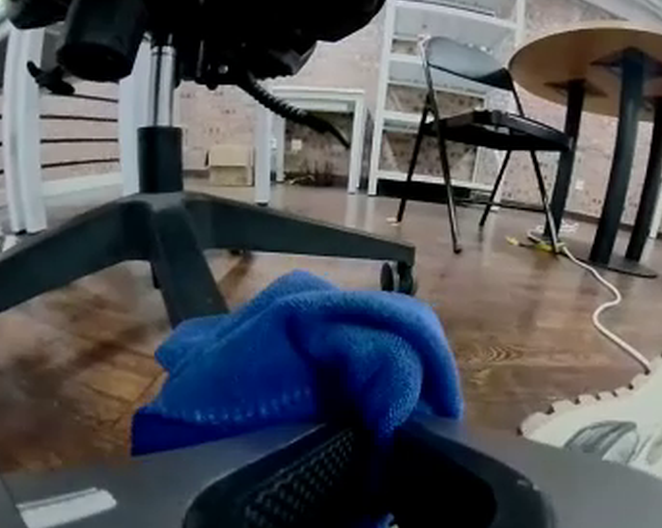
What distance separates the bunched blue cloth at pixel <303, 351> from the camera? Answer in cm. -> 10.6 centimetres
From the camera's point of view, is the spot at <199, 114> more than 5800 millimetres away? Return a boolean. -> false
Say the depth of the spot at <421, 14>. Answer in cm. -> 174.7 centimetres
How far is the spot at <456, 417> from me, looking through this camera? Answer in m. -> 0.095 metres
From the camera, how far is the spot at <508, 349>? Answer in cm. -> 33.2 centimetres
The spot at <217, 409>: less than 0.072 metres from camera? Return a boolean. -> false
